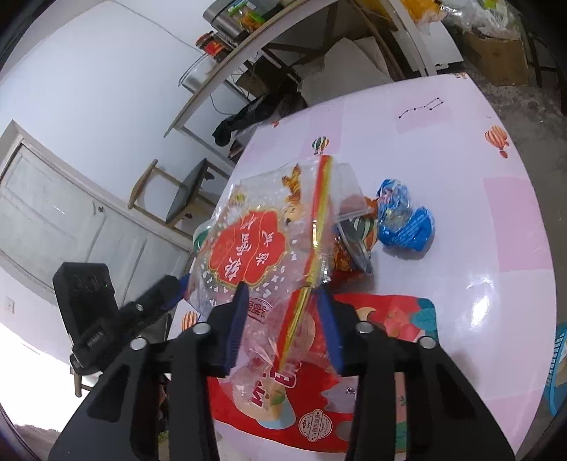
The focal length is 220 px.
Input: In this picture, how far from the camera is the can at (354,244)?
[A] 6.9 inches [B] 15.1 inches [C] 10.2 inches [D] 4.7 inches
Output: A
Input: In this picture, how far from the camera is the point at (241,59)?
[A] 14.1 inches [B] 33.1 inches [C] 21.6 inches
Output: C
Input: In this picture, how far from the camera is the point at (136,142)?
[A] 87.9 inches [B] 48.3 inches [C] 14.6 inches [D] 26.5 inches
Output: B
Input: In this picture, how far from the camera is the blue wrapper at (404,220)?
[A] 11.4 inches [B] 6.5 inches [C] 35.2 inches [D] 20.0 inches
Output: B
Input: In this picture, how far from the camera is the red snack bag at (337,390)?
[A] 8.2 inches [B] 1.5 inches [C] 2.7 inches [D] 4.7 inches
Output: D
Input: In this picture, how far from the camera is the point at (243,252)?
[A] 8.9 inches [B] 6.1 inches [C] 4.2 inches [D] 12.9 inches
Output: B
